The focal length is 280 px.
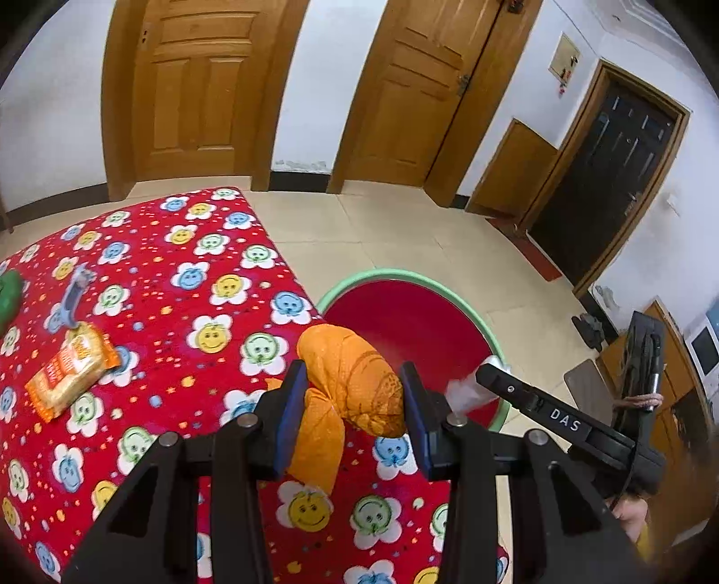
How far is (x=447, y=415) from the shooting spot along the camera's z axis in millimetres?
78

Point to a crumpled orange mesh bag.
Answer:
(355, 387)

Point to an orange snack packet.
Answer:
[72, 371]

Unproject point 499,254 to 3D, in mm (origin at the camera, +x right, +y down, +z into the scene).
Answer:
(990, -291, 1721)

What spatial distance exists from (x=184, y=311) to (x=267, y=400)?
0.165 metres

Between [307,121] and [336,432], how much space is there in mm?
1472

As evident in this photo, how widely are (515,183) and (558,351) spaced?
1.462 m

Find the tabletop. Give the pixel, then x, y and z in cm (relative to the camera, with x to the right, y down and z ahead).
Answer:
[189, 279], at (-15.7, -1.7, 22.6)

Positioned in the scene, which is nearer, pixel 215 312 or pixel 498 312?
pixel 215 312

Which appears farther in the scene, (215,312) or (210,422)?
(215,312)

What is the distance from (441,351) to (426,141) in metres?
1.859

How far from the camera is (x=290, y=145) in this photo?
1.273 meters

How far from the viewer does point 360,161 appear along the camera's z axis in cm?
171.6

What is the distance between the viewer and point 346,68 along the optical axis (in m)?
1.013

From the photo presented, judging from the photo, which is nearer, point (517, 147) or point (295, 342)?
point (295, 342)

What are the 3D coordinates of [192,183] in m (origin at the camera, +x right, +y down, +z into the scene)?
(-0.955, -0.659, 1.302)

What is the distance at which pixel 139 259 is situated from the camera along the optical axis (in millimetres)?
222

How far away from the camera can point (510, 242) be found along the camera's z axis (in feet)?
6.356

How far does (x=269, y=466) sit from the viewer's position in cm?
6.1

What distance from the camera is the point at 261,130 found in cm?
114.6
